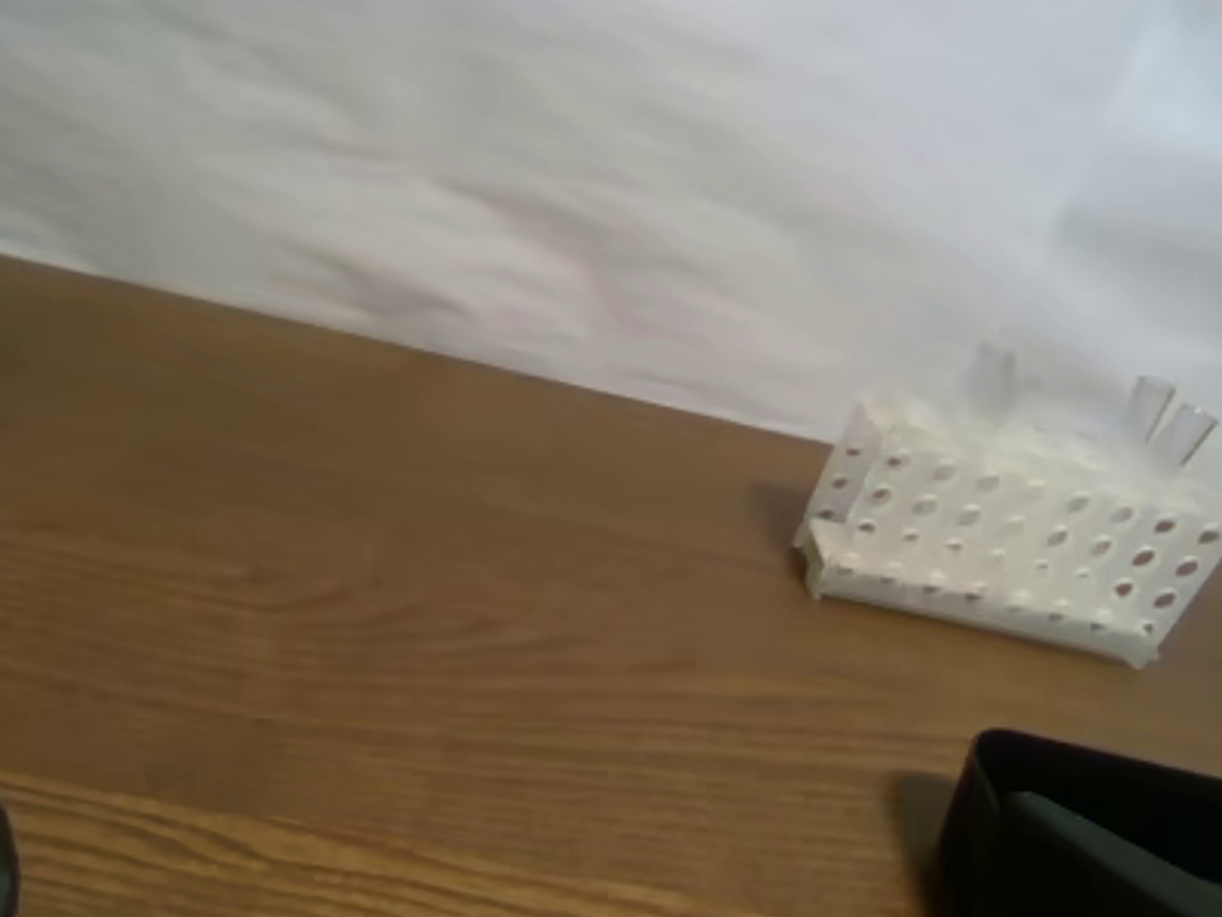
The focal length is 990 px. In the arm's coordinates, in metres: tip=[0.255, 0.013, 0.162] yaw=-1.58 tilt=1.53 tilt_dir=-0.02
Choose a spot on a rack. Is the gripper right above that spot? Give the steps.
Rack: pixel (1012, 533)
Spot straight below the gripper: below the picture
Gap right in the picture ≈ 0.262 m
Gap up in the picture ≈ 0.331 m
Picture right, in the arm's axes = (cos(yaw), sin(yaw)) = (cos(-1.58), sin(-1.58)) = (-0.009, -1.000)
Picture up, in the arm's axes = (-sin(yaw), cos(yaw)) = (1.000, -0.009)
Move = gap right × picture right + gap up × picture up = 0.262 × (-0.009, -1.000) + 0.331 × (1.000, -0.009) = (0.329, -0.265) m
Goal = tip + move = (0.255, 0.013) + (0.329, -0.265) = (0.584, -0.252) m
Length of the move = √(0.329² + (-0.265)²) = 0.422 m
Lined up (within 0.02 m)? 0.422 ≥ 0.02, so no
